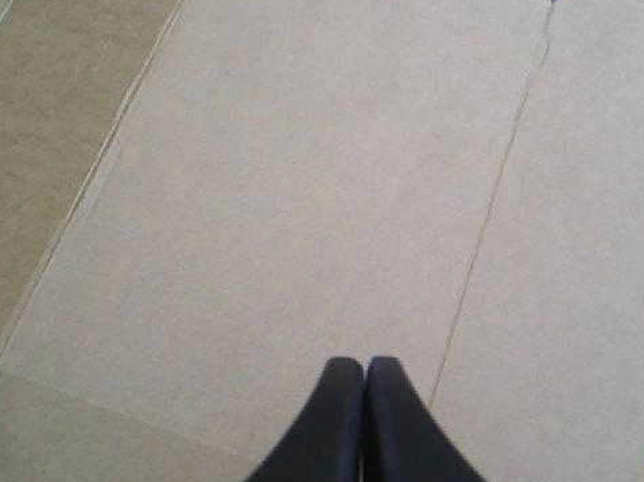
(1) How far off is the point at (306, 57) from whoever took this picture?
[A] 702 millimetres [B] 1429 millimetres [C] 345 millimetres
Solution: C
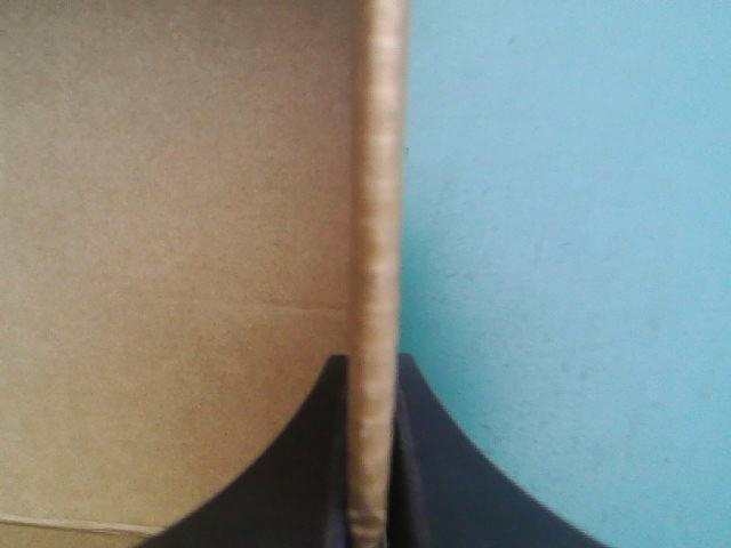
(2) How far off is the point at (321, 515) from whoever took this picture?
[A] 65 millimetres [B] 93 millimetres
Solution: A
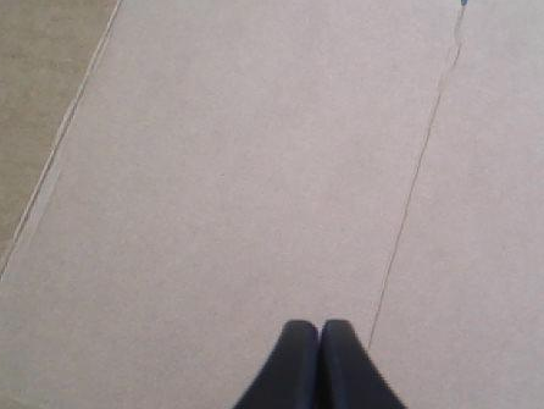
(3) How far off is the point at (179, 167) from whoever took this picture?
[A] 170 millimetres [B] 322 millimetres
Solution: B
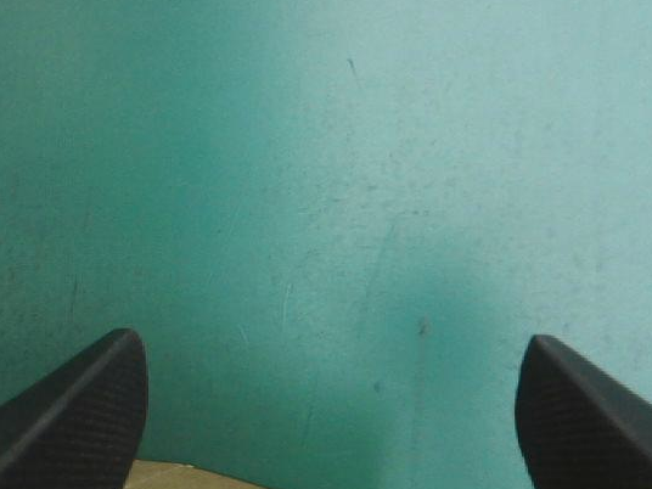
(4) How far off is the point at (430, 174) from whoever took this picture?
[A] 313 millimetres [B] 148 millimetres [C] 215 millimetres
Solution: A
